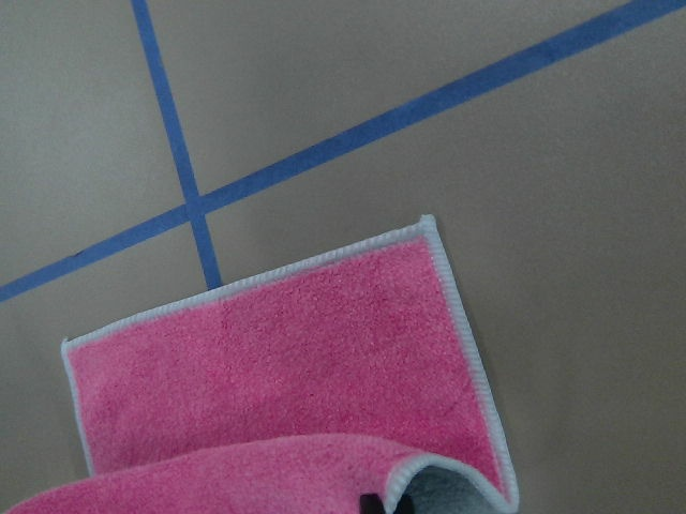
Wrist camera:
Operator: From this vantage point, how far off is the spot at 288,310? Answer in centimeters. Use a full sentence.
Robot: Relative to the camera, the spot at 288,310 sits at a depth of 24.6 cm.
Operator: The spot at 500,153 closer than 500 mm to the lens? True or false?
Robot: true
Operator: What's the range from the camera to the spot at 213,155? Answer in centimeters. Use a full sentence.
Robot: The spot at 213,155 appears at a camera distance of 26.4 cm.
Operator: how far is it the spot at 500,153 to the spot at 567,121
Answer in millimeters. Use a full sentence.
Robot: The segment joining the spot at 500,153 and the spot at 567,121 has a length of 28 mm.
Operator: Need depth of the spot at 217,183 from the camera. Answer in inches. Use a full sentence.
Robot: From the lens, the spot at 217,183 is about 10.4 in away.
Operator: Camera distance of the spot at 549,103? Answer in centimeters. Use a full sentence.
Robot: Relative to the camera, the spot at 549,103 sits at a depth of 19.9 cm.
